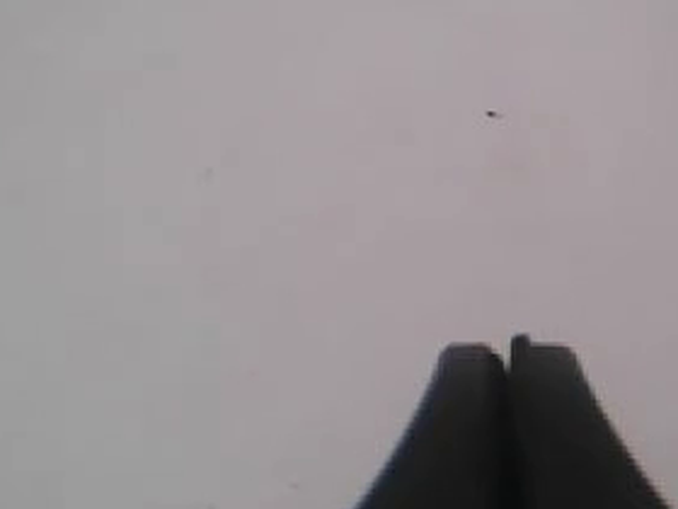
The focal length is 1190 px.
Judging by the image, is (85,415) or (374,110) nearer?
(85,415)

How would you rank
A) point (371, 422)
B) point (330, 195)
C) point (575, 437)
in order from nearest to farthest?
1. point (575, 437)
2. point (371, 422)
3. point (330, 195)

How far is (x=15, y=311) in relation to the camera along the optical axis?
0.982ft

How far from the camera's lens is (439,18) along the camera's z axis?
1.103ft

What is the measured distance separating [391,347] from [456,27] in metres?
0.106

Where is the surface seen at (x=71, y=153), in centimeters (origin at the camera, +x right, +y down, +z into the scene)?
(-7.1, -2.7, 32.8)

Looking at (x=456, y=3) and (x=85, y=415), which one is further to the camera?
(x=456, y=3)

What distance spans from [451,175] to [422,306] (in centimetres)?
4.0

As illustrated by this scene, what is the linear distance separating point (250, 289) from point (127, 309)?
0.096 feet

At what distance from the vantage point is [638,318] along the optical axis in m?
0.267

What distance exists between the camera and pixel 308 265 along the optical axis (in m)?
0.293

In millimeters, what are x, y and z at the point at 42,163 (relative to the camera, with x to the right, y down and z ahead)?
(-78, -25, 328)

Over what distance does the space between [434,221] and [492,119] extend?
0.036 metres

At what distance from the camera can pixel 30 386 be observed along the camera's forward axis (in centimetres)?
28.6

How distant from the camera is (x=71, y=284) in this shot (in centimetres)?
30.2

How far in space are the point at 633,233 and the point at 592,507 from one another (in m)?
0.204

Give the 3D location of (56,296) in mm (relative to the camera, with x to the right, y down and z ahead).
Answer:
(-67, 9, 300)

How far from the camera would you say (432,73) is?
32.5 cm

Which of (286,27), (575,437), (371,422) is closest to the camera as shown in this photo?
(575,437)

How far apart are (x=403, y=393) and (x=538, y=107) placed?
0.091 meters

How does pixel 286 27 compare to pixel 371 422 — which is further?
pixel 286 27

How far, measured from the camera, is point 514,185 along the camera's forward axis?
29.7 centimetres

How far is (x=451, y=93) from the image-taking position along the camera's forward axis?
0.319 meters
